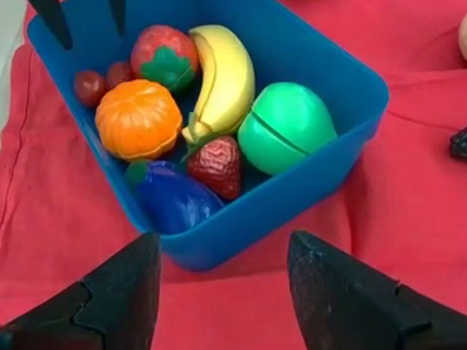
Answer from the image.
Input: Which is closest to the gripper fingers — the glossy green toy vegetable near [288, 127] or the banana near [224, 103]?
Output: That's the glossy green toy vegetable.
